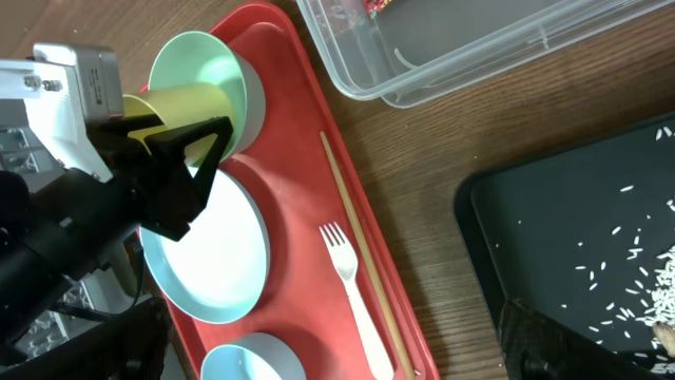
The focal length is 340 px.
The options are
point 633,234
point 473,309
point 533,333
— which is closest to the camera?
point 533,333

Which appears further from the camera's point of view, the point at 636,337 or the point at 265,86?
the point at 265,86

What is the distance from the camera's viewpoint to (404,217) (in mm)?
292

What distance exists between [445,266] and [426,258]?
0.017 meters

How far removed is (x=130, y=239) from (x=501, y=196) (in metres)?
0.444

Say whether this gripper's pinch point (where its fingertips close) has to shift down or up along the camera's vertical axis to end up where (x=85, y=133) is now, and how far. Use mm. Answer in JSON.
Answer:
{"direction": "up", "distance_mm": 67}

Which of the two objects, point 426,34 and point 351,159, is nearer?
point 426,34

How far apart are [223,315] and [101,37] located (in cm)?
36.7

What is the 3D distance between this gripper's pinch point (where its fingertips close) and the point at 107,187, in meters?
0.188

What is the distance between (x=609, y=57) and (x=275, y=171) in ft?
0.888

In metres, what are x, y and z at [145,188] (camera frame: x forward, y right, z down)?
(0.214, -0.119, 0.000)

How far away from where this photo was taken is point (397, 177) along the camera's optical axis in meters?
0.289

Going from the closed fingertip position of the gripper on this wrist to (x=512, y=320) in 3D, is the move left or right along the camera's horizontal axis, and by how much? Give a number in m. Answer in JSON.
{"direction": "right", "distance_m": 0.046}

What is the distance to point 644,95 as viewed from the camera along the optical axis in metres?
0.214

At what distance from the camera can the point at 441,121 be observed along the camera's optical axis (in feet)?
0.878

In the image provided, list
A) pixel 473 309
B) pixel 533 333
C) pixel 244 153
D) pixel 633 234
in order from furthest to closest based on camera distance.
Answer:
pixel 244 153 > pixel 473 309 > pixel 633 234 > pixel 533 333

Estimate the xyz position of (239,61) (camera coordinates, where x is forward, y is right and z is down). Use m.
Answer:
(0.287, -0.079, -0.107)

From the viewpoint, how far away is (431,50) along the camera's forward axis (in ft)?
0.850

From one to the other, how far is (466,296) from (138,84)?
1.380 feet

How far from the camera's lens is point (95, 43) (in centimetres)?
42.5

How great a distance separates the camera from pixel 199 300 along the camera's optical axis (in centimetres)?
40.1

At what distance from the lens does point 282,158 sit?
1.084 feet

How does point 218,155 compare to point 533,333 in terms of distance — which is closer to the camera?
point 533,333

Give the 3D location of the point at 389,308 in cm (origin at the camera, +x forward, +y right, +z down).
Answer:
(30.5, 4.9, 10.7)

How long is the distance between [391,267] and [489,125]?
0.447 feet

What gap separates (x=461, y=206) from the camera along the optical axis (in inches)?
10.49

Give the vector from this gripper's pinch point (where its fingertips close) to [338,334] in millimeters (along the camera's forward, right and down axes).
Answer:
(240, 4, 108)
